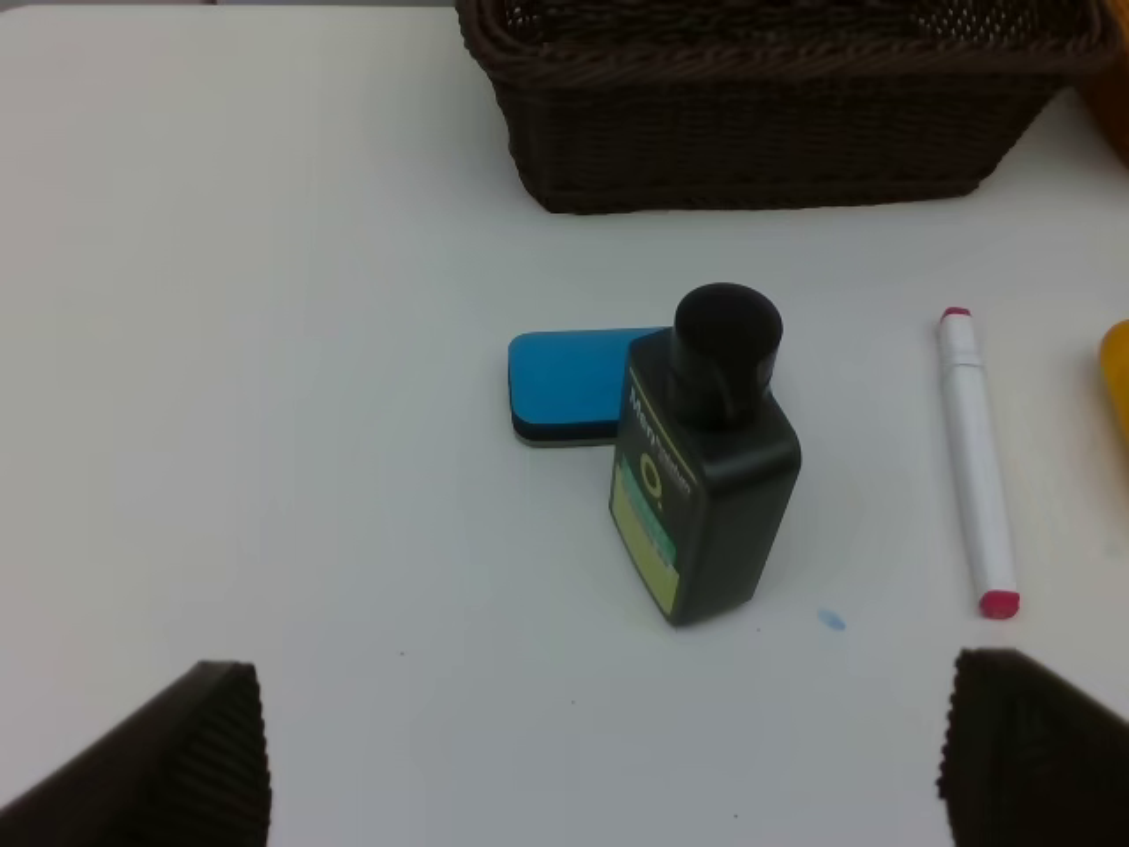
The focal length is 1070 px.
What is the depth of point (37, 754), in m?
0.361
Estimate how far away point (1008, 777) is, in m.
0.107
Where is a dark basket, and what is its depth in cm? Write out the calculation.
Position in the image: (777, 108)
Opposite edges: (500, 107), (1045, 107)
Apparent size = 1045 − 500 = 545 px
True size ≈ 24.9 cm
Depth = focal length × true size ÷ apparent size = 1070 × 24.9 ÷ 545 = 48.9 cm
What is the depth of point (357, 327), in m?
0.477
